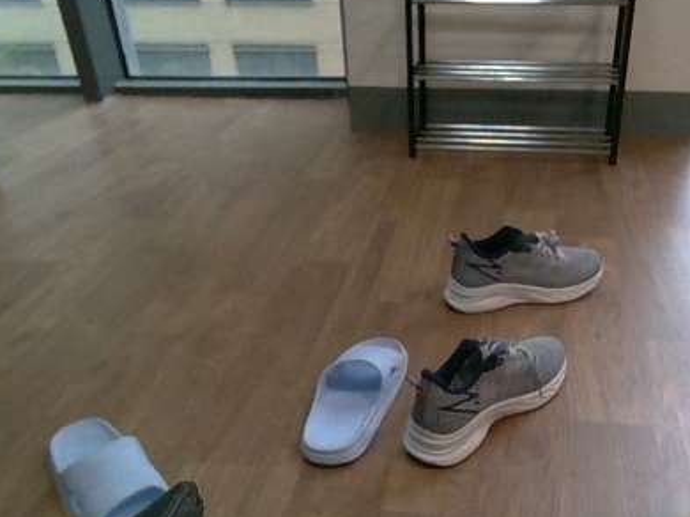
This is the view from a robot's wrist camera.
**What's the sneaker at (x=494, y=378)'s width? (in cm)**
The width of the sneaker at (x=494, y=378) is 10 cm.

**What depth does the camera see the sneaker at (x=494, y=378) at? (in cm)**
The sneaker at (x=494, y=378) appears at a camera distance of 87 cm.

